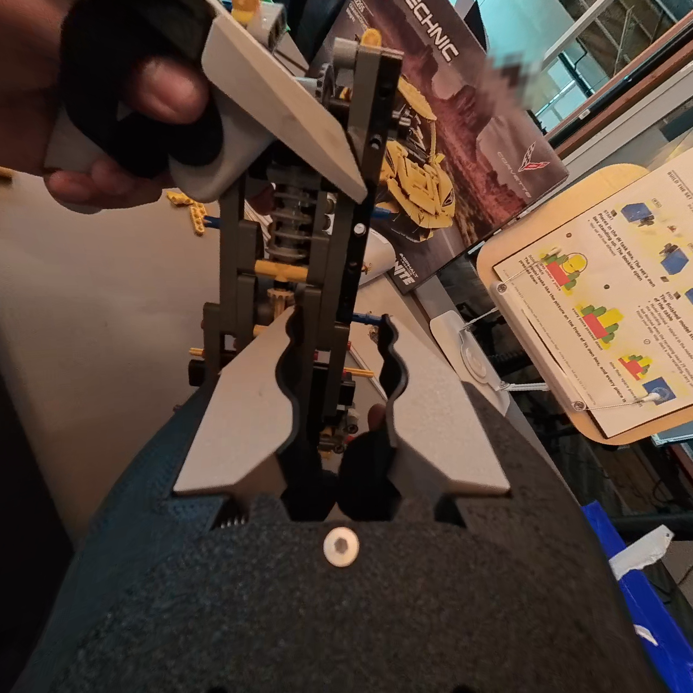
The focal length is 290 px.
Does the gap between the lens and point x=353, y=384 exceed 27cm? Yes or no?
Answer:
No
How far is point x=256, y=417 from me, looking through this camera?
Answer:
7.9cm
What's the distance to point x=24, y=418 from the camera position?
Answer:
15.3cm
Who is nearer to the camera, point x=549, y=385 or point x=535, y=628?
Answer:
Point x=535, y=628
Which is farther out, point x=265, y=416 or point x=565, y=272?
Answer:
Point x=565, y=272
